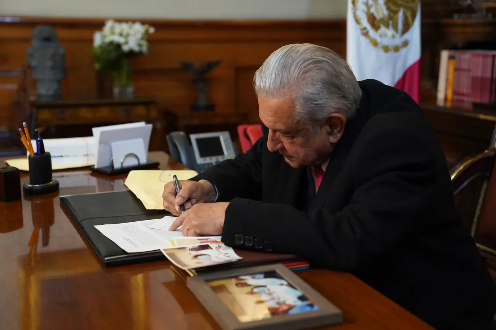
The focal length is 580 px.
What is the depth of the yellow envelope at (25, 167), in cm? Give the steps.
Opposite edges: (8, 164), (94, 163)
True size ≈ 35.0 cm
Size in the image = √((94 - 8)² + (164 - 163)²) = 86 px
Distance = focal length × true size / size in the image = 580 × 35.0 / 86 = 236.0 cm
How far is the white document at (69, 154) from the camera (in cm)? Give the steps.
Opposite edges: (45, 150), (96, 147)
True size ≈ 21.2 cm
Size in the image = √((96 - 45)² + (150 - 147)²) = 51 px
Distance = focal length × true size / size in the image = 580 × 21.2 / 51 = 241.1 cm
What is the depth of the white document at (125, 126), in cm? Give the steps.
Opposite edges: (93, 137), (144, 121)
True size ≈ 20.6 cm
Size in the image = √((144 - 93)² + (137 - 121)²) = 53 px
Distance = focal length × true size / size in the image = 580 × 20.6 / 53 = 225.4 cm
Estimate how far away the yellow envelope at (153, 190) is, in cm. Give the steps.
Opposite edges: (128, 174), (197, 174)
True size ≈ 23.7 cm
Size in the image = 197 - 128 = 69 px
Distance = focal length × true size / size in the image = 580 × 23.7 / 69 = 199.2 cm
